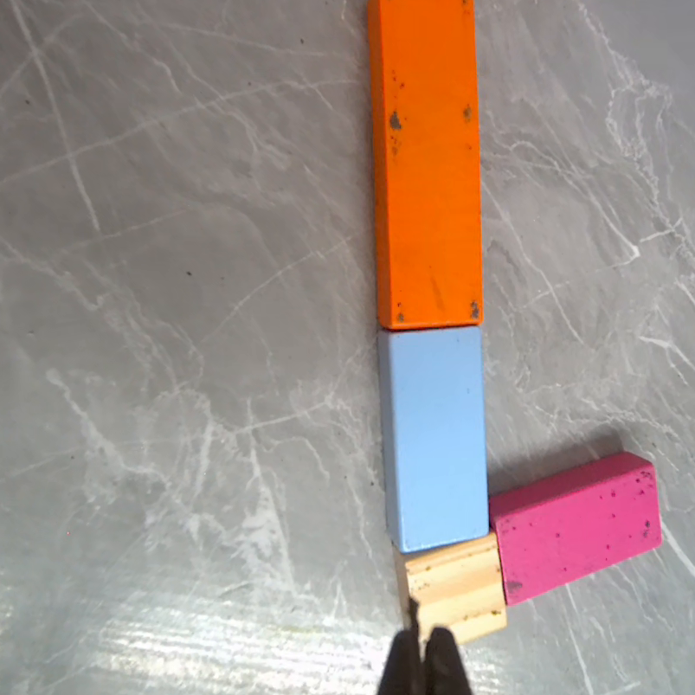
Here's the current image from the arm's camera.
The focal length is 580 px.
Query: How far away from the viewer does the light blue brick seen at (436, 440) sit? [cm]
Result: 16.9
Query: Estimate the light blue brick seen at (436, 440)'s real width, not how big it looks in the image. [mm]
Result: 30
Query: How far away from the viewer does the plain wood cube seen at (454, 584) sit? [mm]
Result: 175
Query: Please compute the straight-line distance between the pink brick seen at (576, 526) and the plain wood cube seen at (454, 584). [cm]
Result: 4.4
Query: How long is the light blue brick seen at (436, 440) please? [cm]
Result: 6.0
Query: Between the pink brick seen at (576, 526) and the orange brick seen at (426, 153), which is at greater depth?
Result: pink brick
